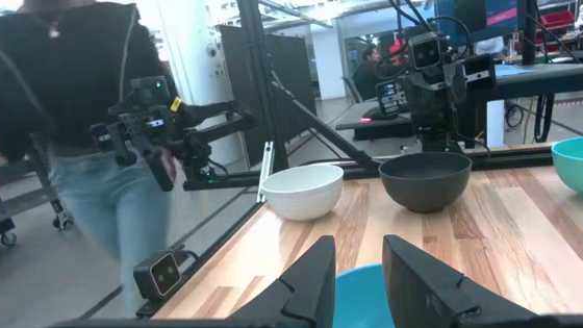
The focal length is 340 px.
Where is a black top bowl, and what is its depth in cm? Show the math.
Position in the image: (427, 185)
Edge pixels: (384, 185), (467, 180)
Size in pixels = √((467 - 384)² + (185 - 180)²) = 83 px
Actual size ≈ 12.6 cm
Distance = focal length · actual size / size in pixels = 340 · 12.6 / 83 = 51.6 cm
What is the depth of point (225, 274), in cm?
47.4
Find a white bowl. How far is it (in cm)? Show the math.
Position in the image: (298, 206)
Edge pixels: (263, 193), (340, 193)
Size in pixels = 340 - 263 = 77 px
Actual size ≈ 13.0 cm
Distance = focal length · actual size / size in pixels = 340 · 13.0 / 77 = 57.4 cm
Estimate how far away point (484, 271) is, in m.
0.396
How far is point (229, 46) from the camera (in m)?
3.361
